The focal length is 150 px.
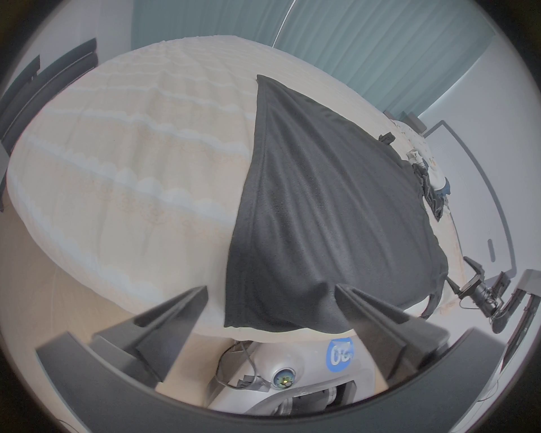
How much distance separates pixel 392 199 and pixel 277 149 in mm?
252

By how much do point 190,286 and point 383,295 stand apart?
8.22 inches

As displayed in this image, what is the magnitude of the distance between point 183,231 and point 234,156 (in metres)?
0.09

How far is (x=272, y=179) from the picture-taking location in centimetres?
14.1

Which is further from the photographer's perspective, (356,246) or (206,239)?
(356,246)

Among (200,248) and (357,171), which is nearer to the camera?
(200,248)

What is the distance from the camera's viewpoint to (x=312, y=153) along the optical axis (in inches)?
7.25

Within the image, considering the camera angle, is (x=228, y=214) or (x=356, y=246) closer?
(x=228, y=214)

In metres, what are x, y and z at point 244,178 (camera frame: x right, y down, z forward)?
(-0.024, -0.036, 0.136)

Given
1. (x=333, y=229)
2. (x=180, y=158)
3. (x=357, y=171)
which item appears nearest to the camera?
(x=180, y=158)

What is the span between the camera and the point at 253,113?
0.18 m

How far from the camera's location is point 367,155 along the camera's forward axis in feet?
0.86

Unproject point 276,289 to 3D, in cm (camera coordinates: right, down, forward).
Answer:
(0.5, 5.5, 10.3)

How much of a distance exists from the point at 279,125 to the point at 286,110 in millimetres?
62

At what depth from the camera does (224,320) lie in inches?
3.45

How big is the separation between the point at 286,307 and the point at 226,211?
9.0 centimetres

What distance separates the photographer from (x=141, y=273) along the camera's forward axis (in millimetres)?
78

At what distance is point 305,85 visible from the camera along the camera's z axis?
345 millimetres

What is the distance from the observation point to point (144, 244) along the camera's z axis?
3.33 inches

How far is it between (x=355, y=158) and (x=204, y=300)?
0.30 meters

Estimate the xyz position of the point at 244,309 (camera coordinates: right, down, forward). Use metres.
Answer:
(-0.018, 0.066, 0.092)

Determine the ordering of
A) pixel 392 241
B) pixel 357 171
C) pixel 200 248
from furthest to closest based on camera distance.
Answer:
pixel 357 171, pixel 392 241, pixel 200 248

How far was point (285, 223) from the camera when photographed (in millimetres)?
127
